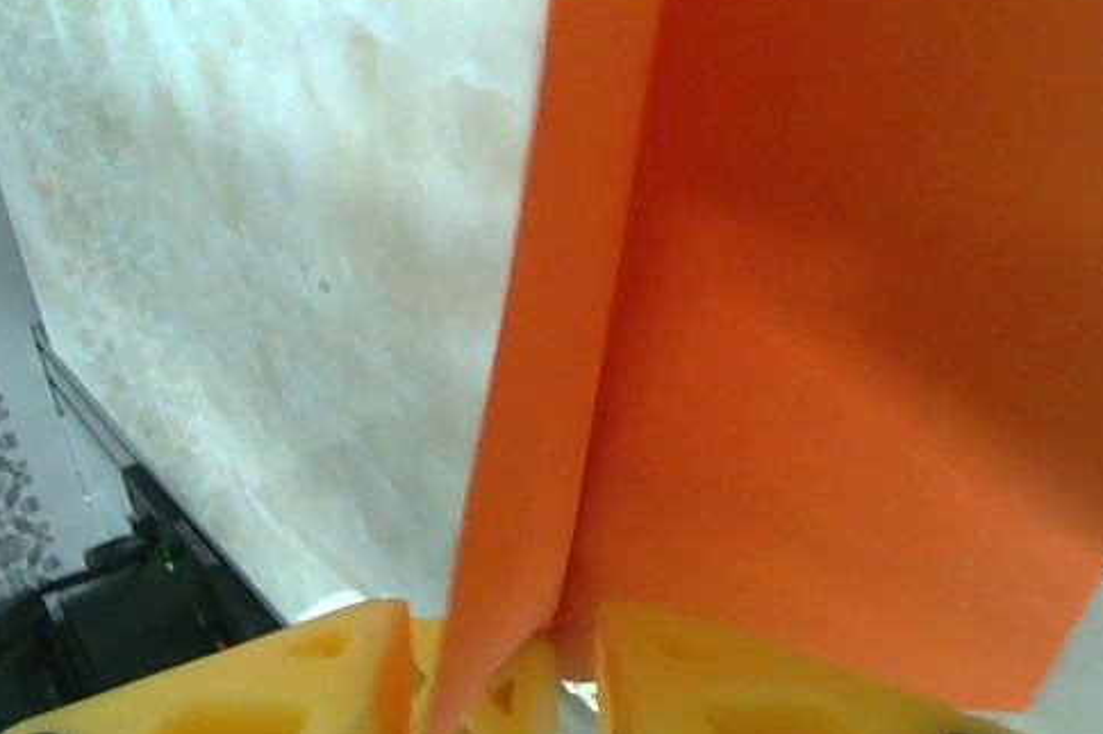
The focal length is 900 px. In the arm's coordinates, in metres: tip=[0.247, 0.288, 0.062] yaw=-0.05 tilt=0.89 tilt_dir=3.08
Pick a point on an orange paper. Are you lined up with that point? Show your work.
Orange paper: pixel (917, 326)
Where the gripper would land if lowered vertically: (802, 455)
Gap right in the image ~ 0.012 m
Gap up in the image ~ 0.025 m
Image right, in the arm's axes = (cos(yaw), sin(yaw)) = (cos(-0.05), sin(-0.05)) = (0.999, -0.050)
Image up, in the arm's axes = (-sin(yaw), cos(yaw)) = (0.050, 0.999)
Move = gap right * image right + gap up * image up = 0.012 * (0.999, -0.050) + 0.025 * (0.050, 0.999) = (0.013, 0.024) m
New position = tip + move = (0.247, 0.288) + (0.013, 0.024) = (0.260, 0.312) m
Distance to move = sqrt(0.013**2 + 0.024**2) = 0.027 m
Lined up (within 0.02 m)? 0.027 >= 0.02, so no
